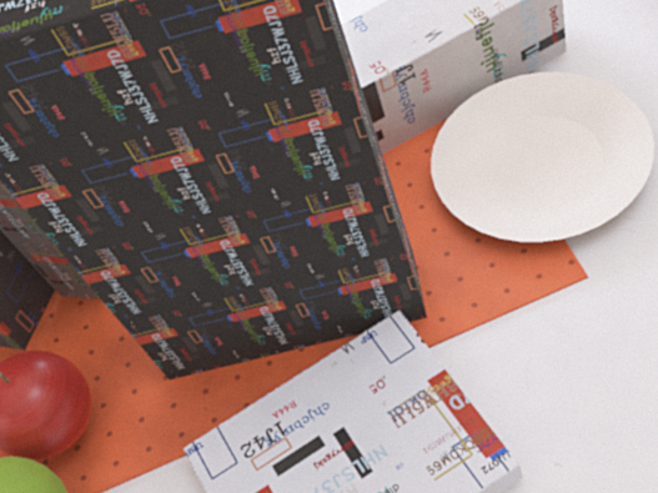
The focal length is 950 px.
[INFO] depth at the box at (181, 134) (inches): 18.8
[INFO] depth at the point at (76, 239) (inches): 20.9
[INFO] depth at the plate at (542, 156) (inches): 27.0
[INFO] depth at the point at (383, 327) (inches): 24.3
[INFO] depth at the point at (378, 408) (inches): 23.0
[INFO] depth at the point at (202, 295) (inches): 23.0
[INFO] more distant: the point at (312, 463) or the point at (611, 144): point at (611, 144)
